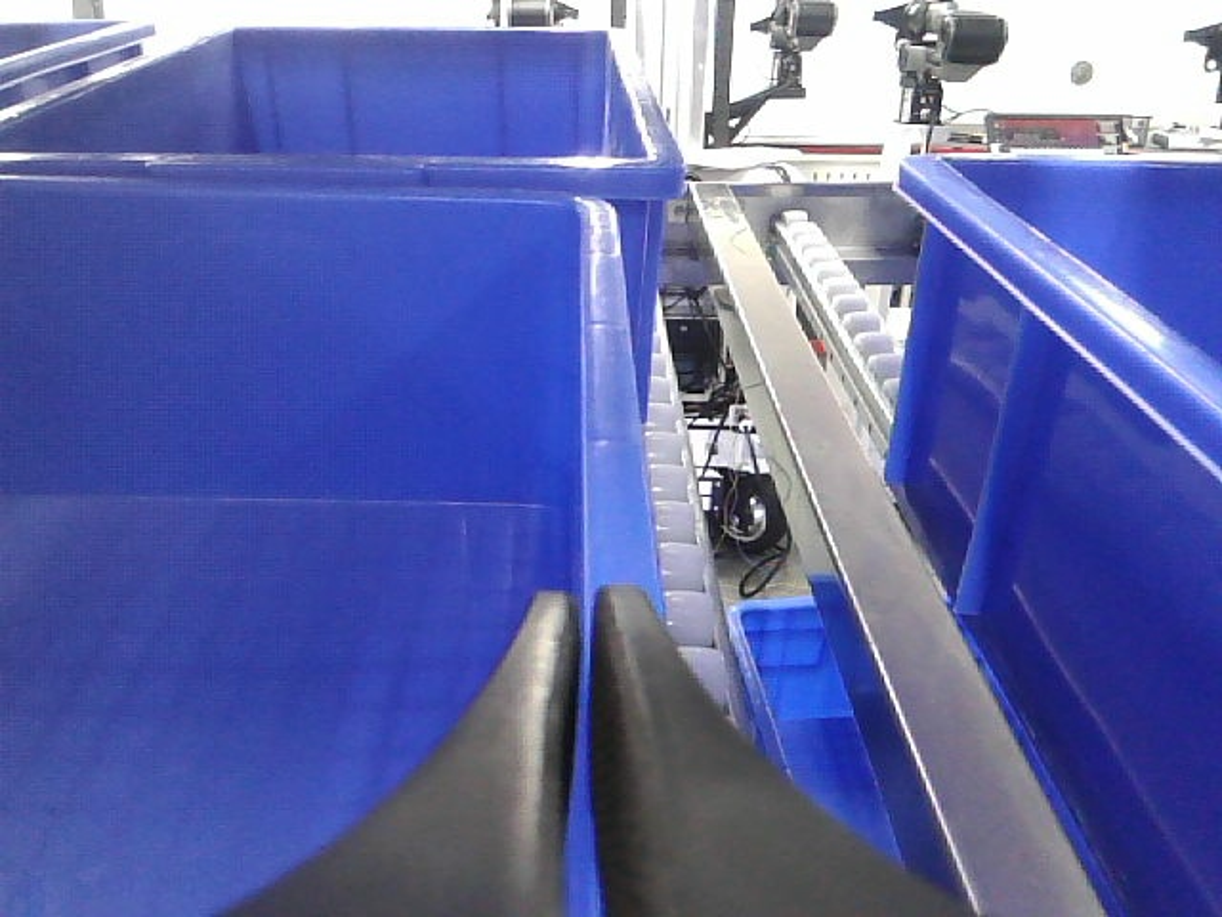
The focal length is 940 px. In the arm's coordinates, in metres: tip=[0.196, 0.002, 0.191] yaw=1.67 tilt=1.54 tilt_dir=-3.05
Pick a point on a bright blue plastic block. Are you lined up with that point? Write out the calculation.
Bright blue plastic block: pixel (1054, 463)
Where the gripper would land if lowered straight down: below the image
Offset right in the image ≈ 0.166 m
Offset up in the image ≈ 0.194 m
Image right, in the arm's axes = (cos(yaw), sin(yaw)) = (cos(1.67), sin(1.67)) = (-0.099, 0.995)
Image up, in the arm's axes = (-sin(yaw), cos(yaw)) = (-0.995, -0.099)
Move = offset right × image right + offset up × image up = 0.166 × (-0.099, 0.995) + 0.194 × (-0.995, -0.099) = (-0.209, 0.146) m
Goal = tip + move = (0.196, 0.002) + (-0.209, 0.146) = (-0.013, 0.148) m
Length of the move = √((-0.209)² + 0.146²) = 0.255 m
Lined up (within 0.02 m)? 0.255 ≥ 0.02, so no
